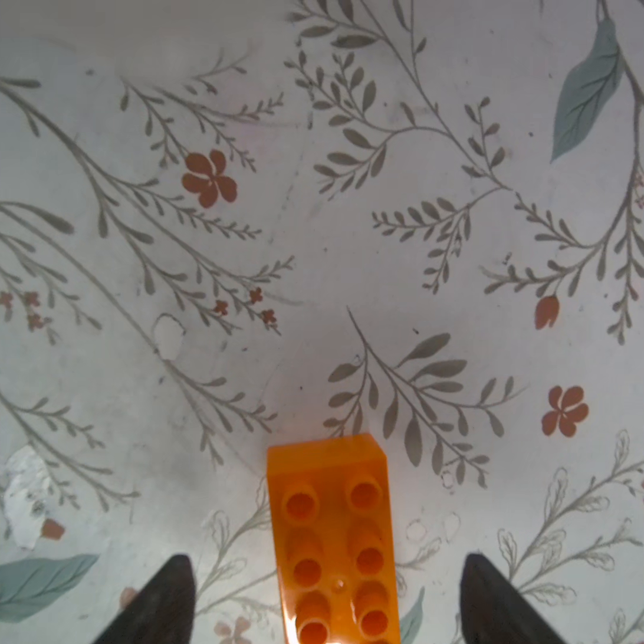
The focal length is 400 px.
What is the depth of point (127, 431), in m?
0.11
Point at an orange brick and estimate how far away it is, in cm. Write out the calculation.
Pixel: (330, 499)
Opposite edges: (278, 578), (394, 565)
Span in the image = sqrt((394 - 278)^2 + (578 - 565)^2) = 117 px
True span: about 3.0 cm
Depth = focal length * true span / span in the image = 400 * 3.0 / 117 = 10.3 cm
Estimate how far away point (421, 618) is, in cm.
12.5
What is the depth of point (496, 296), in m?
0.12
